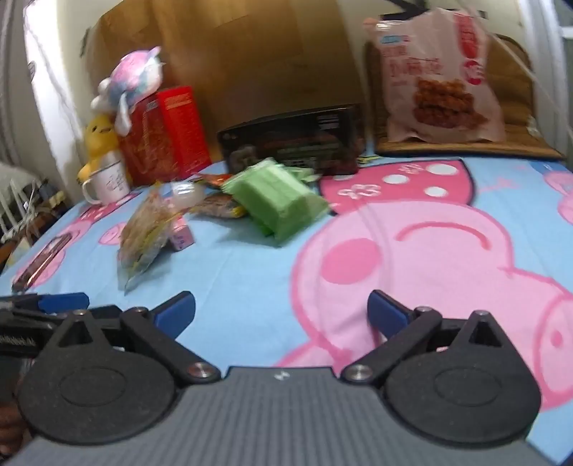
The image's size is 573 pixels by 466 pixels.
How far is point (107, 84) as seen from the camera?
43.1 cm

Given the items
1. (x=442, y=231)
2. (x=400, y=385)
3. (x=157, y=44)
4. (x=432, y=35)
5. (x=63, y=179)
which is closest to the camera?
(x=400, y=385)

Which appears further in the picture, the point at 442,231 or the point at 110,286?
the point at 110,286

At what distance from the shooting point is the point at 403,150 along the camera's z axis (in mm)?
342

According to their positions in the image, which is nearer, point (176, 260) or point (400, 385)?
point (400, 385)

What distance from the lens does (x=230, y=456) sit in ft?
0.11

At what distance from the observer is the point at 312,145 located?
1.098ft

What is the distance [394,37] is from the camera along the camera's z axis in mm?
320

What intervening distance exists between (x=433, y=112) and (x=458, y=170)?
0.463 feet

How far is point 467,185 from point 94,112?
30.88 inches

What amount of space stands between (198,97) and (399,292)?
0.57 metres

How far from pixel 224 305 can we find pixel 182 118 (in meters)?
0.45

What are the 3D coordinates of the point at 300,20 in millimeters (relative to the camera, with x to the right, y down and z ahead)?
(42, -393, 377)

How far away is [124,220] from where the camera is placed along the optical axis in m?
0.40

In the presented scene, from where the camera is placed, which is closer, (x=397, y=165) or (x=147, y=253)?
(x=147, y=253)

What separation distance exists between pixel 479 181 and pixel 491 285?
0.533ft

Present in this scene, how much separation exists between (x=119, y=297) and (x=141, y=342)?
0.20 meters

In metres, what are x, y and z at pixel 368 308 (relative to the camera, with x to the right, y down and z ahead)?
(0.052, 0.044, 0.141)

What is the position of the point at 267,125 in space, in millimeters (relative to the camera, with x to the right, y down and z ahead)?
(-15, -148, 350)

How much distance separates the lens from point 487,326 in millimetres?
65

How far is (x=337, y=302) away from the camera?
16.6cm

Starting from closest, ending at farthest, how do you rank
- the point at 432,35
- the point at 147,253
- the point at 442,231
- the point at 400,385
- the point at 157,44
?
the point at 400,385 < the point at 442,231 < the point at 147,253 < the point at 432,35 < the point at 157,44

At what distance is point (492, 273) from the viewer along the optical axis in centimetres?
13.9
